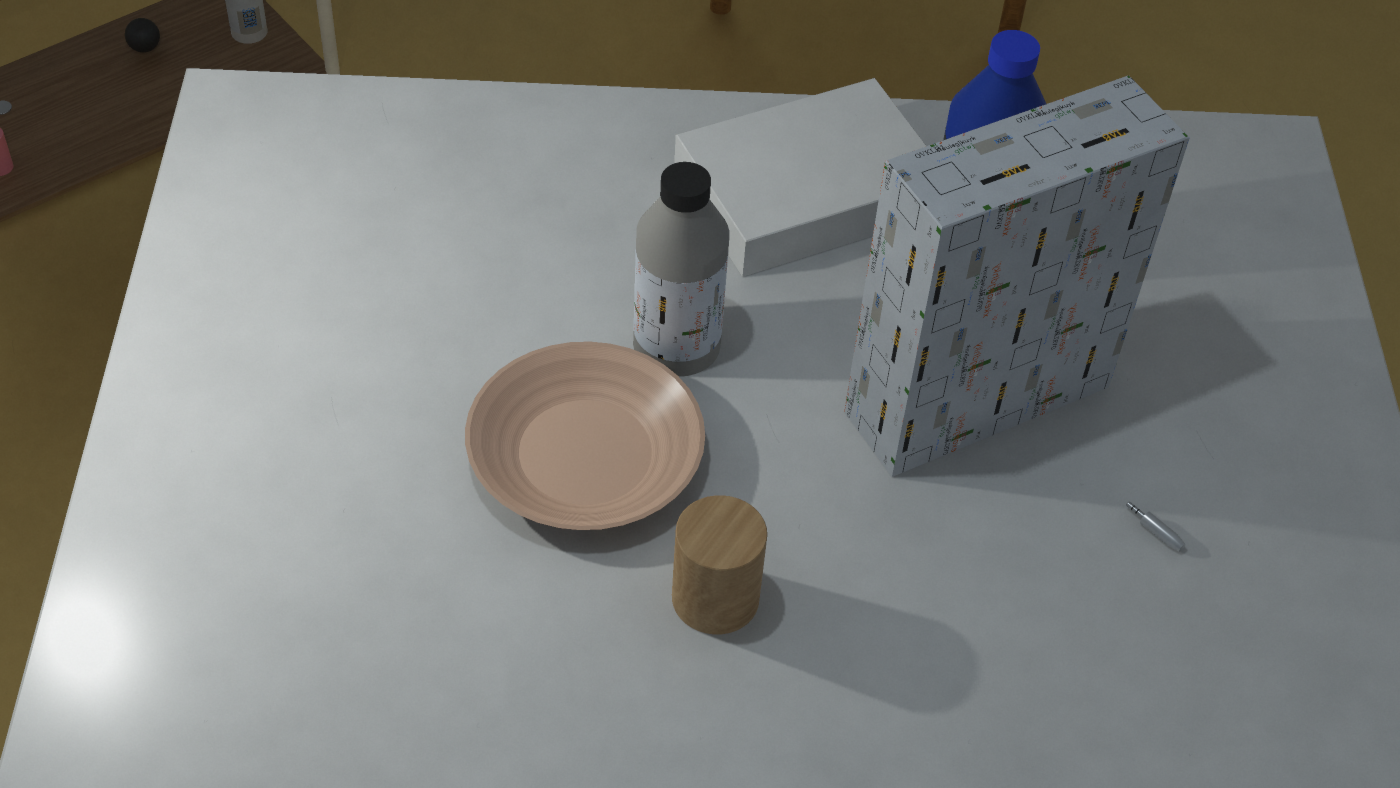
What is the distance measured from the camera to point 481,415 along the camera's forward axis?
1207 mm

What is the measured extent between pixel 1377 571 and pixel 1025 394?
237mm

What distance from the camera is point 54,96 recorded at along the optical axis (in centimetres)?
241.3

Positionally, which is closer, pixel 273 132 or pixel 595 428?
pixel 595 428

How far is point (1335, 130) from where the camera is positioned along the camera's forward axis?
2.491 m

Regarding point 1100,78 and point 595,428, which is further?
point 1100,78

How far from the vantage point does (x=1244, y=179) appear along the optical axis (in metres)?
1.401

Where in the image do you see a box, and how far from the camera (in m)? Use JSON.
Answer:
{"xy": [800, 172], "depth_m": 1.334}

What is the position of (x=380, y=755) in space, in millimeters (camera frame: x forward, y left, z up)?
(1077, 176, -199)

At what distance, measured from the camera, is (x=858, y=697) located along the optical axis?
1114 mm

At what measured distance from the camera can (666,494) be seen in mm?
1174

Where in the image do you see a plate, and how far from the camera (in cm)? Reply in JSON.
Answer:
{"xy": [584, 435], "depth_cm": 122.1}

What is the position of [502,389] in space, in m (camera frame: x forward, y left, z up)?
(1.222, 0.123, 0.003)

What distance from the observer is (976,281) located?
110.0 centimetres

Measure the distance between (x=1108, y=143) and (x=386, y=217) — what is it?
1.662 feet

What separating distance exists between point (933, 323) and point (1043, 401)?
0.162 metres

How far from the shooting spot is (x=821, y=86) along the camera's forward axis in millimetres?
2500

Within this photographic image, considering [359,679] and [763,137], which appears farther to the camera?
[763,137]

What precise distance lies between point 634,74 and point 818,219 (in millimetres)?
1236
